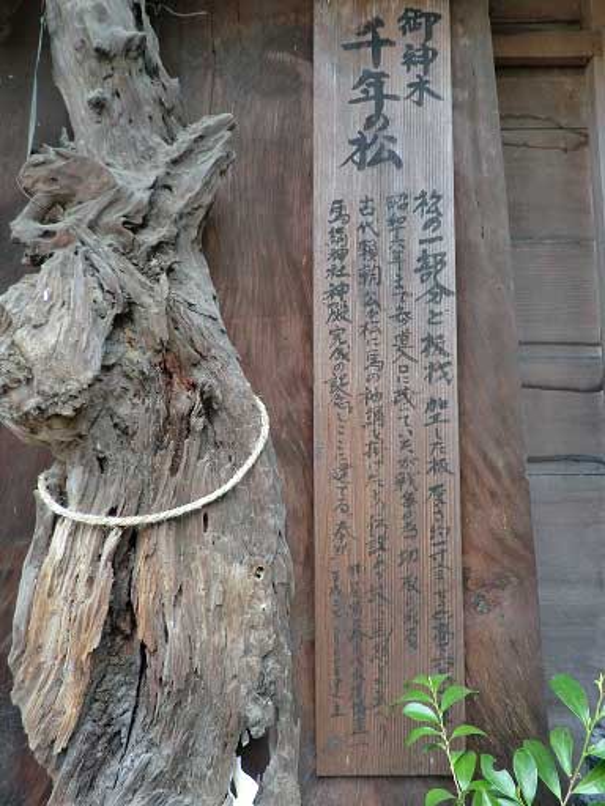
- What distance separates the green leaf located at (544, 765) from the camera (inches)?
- Its depth is about 51.2 in.
